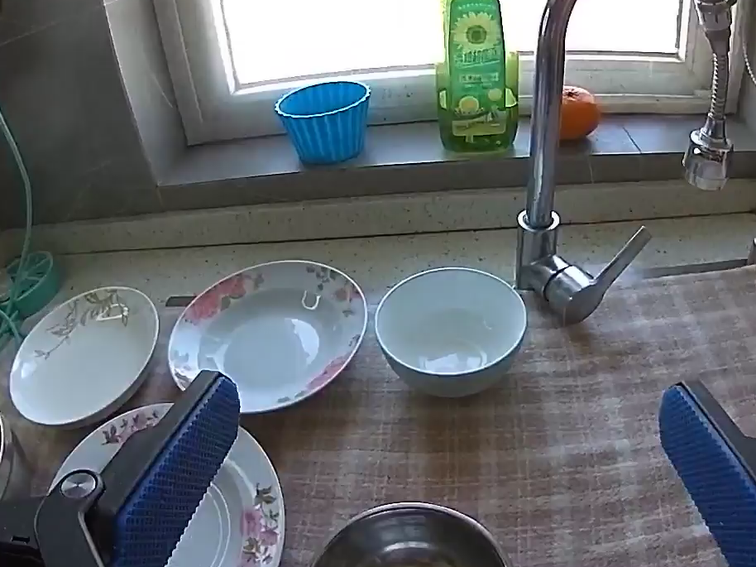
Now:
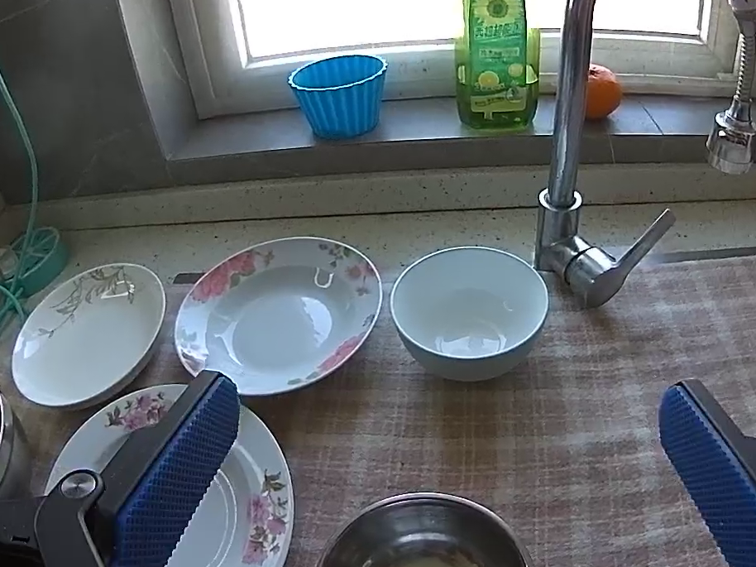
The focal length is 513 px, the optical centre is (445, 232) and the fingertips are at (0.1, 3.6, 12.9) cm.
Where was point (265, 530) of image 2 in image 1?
[257, 542]
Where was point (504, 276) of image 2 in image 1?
[485, 295]
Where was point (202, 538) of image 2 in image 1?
[197, 548]
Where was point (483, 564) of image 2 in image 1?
out of view
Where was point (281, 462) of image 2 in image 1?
[272, 477]
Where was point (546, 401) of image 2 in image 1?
[527, 415]
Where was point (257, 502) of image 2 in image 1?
[249, 515]
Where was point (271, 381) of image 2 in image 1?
[262, 399]
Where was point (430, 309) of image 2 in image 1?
[413, 329]
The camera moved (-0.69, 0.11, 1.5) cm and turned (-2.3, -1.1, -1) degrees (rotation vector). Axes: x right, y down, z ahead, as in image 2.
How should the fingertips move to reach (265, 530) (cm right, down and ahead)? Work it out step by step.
Same point in image 1: (257, 542)
Lens distortion: too large to triangulate
Depth by eye ≈ 25.4 cm
Right of the camera ≈ -10.8 cm
Down from the camera ≈ 17.8 cm
From the fingertips = (right, down, depth) - fingertips = (-10.8, 17.8, 25.4) - (0.1, 3.6, 12.9) = (-10.9, 14.2, 12.5) cm
Would closing now pinch that exact spot? no
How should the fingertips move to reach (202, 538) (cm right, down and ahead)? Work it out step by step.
Same point in image 1: (197, 548)
Lens distortion: too large to triangulate
Depth by eye ≈ 25.8 cm
Right of the camera ≈ -15.7 cm
Down from the camera ≈ 19.6 cm
From the fingertips = (right, down, depth) - fingertips = (-15.7, 19.6, 25.8) - (0.1, 3.6, 12.9) = (-15.8, 16.0, 12.9) cm
Would closing now pinch that exact spot? no
